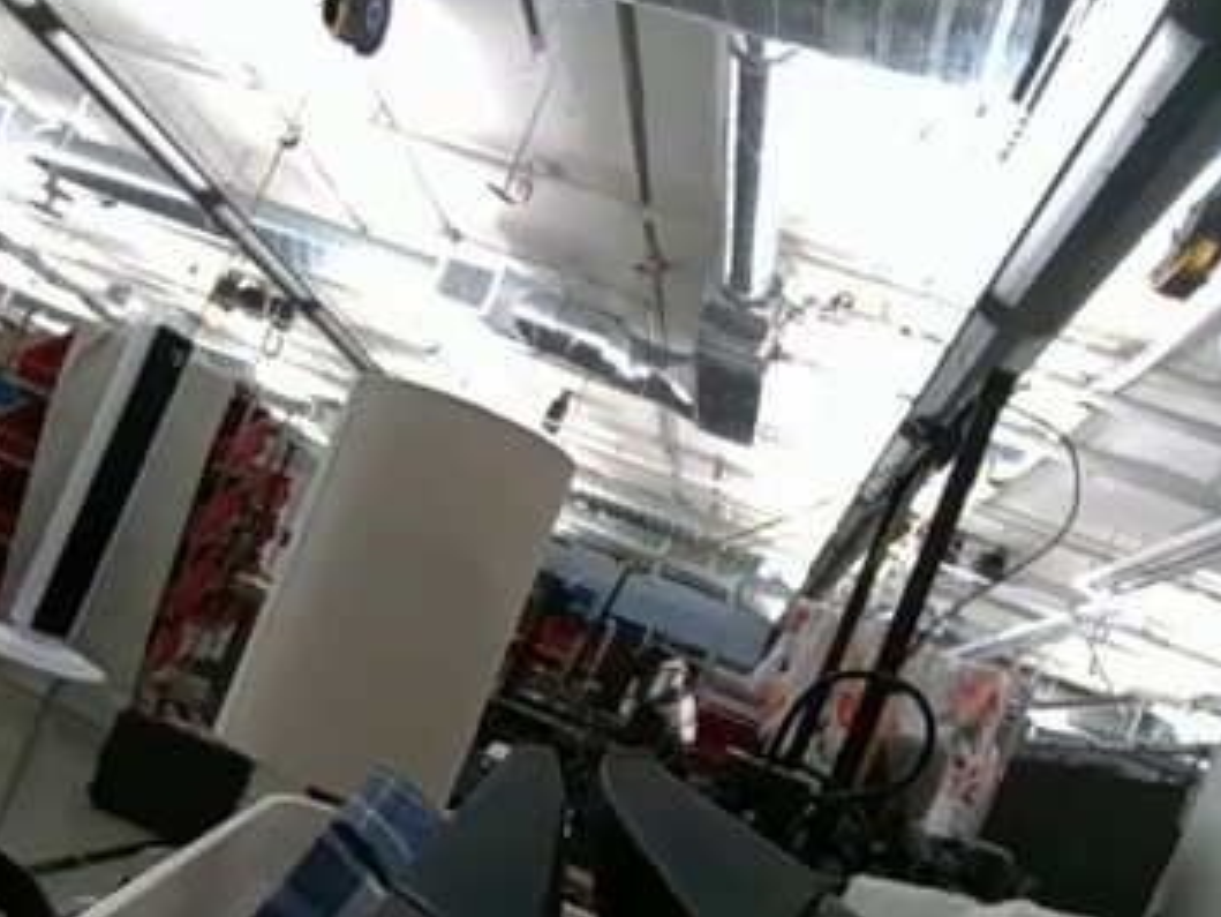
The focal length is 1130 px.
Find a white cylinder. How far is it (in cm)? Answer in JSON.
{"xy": [444, 482], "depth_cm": 65.7}
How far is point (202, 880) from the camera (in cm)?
31.8
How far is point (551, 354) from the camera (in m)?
5.458
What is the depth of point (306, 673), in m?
0.658
